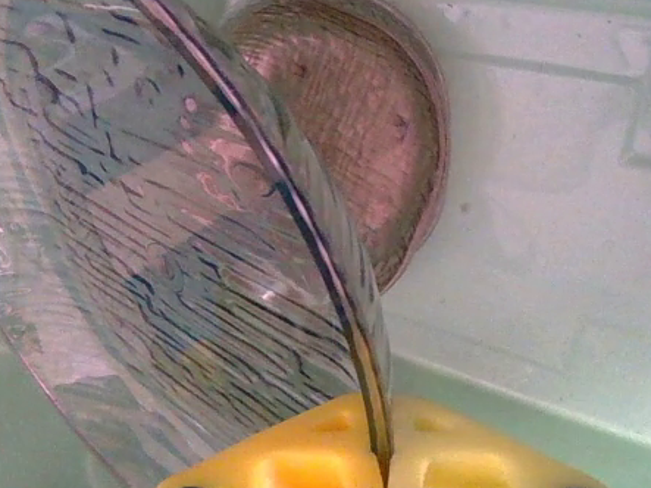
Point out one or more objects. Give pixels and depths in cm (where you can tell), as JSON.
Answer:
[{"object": "brown plate", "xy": [350, 118], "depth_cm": 26.8}, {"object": "clear plate", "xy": [132, 237]}]

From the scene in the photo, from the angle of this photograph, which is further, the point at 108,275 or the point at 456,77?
the point at 456,77

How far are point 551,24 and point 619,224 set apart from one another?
96mm

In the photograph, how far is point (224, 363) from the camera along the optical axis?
143 mm

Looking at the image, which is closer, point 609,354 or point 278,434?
point 278,434

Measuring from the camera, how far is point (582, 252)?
0.267 meters

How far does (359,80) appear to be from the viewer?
25.9 centimetres

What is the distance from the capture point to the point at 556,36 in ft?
0.793

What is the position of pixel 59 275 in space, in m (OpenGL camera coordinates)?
(-0.076, -0.009, -0.172)

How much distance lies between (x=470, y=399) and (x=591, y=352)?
0.076 m

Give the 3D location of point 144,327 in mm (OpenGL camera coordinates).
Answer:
(-47, -22, -157)

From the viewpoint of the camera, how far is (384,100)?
256mm

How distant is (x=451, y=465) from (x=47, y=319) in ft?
0.490

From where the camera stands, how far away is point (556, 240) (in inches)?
10.72

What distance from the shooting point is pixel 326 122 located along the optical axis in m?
0.276

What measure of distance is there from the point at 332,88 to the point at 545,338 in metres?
0.166

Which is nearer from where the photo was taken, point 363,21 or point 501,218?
point 363,21

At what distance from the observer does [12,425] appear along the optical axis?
27.4 centimetres
